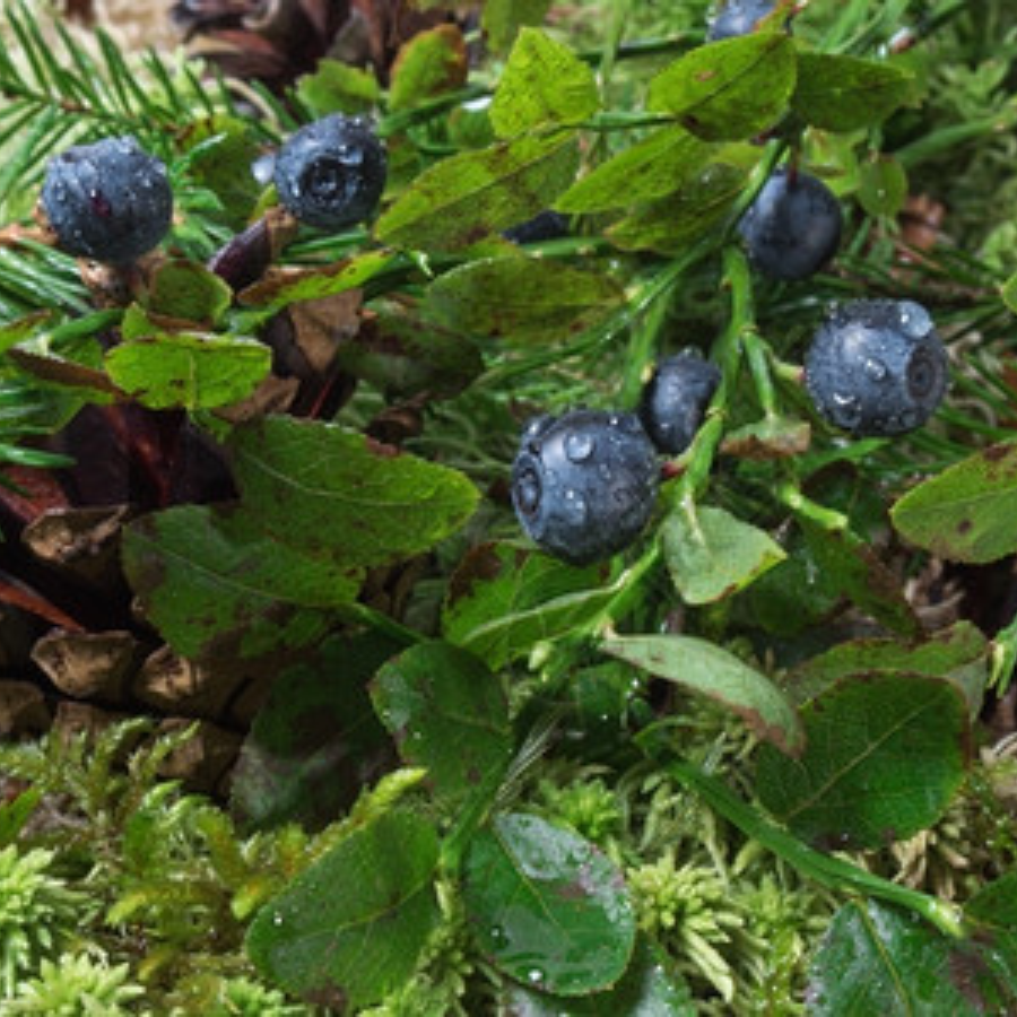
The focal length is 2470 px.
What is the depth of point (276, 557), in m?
0.145
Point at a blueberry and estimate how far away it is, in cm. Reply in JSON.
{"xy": [584, 483], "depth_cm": 13.9}
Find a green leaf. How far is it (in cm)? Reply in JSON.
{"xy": [344, 493], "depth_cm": 14.3}
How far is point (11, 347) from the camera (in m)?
0.137
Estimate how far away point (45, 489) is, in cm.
15.3
